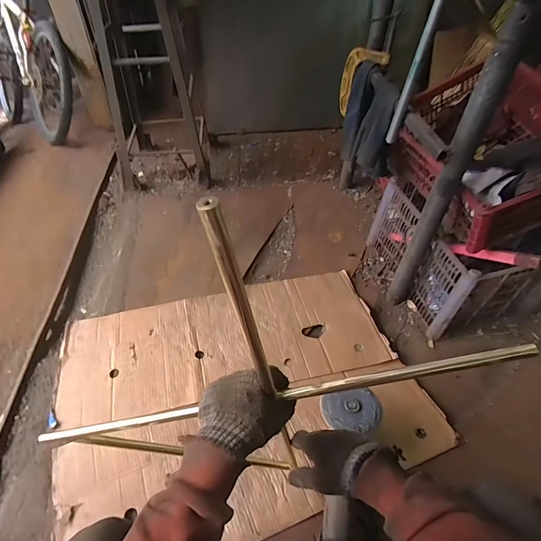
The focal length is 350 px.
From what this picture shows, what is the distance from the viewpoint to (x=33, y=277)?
1109 millimetres

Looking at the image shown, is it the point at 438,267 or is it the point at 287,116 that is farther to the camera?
the point at 287,116

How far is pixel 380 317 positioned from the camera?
0.983 meters

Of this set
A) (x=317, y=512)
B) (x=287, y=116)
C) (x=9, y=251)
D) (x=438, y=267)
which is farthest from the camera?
(x=287, y=116)

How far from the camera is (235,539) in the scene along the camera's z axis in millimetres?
605

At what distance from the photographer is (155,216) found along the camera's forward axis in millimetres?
1264

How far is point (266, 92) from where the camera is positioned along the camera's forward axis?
1.624m

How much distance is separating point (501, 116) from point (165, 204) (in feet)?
3.402

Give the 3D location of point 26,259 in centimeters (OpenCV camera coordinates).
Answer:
(-82.3, -3.5, 115.7)

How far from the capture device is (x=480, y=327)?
978mm

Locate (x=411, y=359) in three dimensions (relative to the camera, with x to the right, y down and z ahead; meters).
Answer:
(0.363, 0.235, 0.917)

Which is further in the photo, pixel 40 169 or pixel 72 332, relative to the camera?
pixel 40 169

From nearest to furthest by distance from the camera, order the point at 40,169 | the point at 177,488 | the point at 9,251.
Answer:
1. the point at 177,488
2. the point at 9,251
3. the point at 40,169

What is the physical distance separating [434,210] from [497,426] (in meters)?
0.485

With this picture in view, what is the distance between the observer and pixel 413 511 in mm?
388

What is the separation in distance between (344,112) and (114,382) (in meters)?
0.977

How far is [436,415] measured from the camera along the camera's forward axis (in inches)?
30.64

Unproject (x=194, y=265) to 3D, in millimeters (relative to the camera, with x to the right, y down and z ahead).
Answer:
(-239, -14, 1100)

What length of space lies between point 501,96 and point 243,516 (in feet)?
2.844

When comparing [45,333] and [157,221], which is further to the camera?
[157,221]

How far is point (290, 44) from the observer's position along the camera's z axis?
1.548 meters

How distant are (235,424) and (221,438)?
0.022m

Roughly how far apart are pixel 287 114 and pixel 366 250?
2.831 ft
